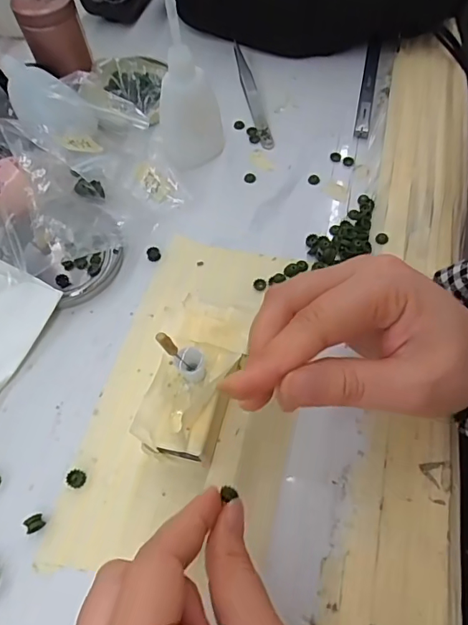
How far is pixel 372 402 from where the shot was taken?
0.185 meters

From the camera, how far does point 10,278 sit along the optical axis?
0.964 feet

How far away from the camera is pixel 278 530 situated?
233 millimetres

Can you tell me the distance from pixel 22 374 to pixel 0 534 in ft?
0.275

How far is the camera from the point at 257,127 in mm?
370

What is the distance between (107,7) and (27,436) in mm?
382

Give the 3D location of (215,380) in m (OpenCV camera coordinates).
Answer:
(-0.008, 0.034, 0.239)

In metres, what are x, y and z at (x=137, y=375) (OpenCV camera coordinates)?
(-0.055, 0.036, 0.278)

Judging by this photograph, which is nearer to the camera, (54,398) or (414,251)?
(54,398)

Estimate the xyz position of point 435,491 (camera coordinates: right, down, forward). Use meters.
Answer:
(0.103, 0.091, 0.234)

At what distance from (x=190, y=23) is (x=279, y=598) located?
453 millimetres

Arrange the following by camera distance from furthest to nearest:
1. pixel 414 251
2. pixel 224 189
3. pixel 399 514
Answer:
1. pixel 224 189
2. pixel 414 251
3. pixel 399 514

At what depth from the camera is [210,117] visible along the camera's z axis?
32.8cm

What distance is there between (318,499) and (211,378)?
82mm

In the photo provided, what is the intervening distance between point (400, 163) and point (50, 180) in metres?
0.239

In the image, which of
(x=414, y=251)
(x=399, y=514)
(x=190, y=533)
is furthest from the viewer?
(x=414, y=251)

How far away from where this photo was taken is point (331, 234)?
12.45 inches

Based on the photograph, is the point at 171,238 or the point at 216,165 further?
the point at 216,165

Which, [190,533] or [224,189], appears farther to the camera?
[224,189]

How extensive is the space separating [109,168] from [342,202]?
167 millimetres

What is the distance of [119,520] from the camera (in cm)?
24.2

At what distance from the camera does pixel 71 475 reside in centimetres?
25.0

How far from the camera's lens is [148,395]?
0.771ft
